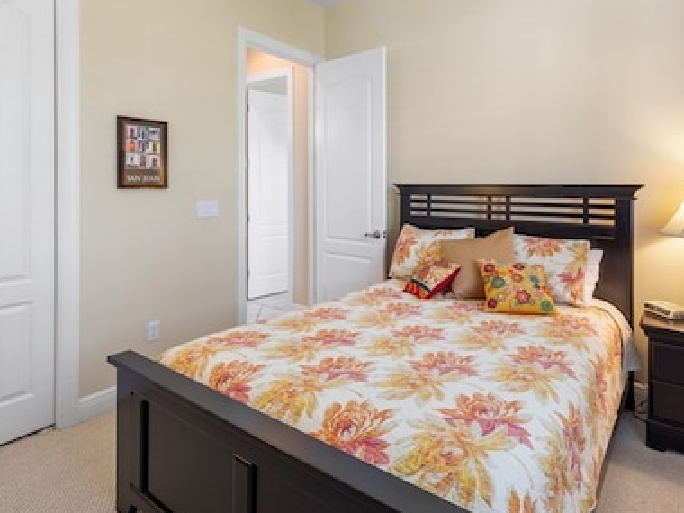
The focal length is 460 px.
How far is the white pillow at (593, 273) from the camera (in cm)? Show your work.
Edge pixels: (596, 248), (585, 304)
Real size: about 32.7 cm
Size in the image = sqrt((596 - 585)^2 + (304 - 248)^2) = 57 px
Depth = focal length * real size / size in the image = 460 * 32.7 / 57 = 263.9 cm
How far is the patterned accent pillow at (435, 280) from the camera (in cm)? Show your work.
Edge pixels: (404, 291), (460, 266)
Real size: about 36.0 cm
Size in the image = sqrt((460 - 404)^2 + (291 - 266)^2) = 61 px
Depth = focal length * real size / size in the image = 460 * 36.0 / 61 = 271.5 cm
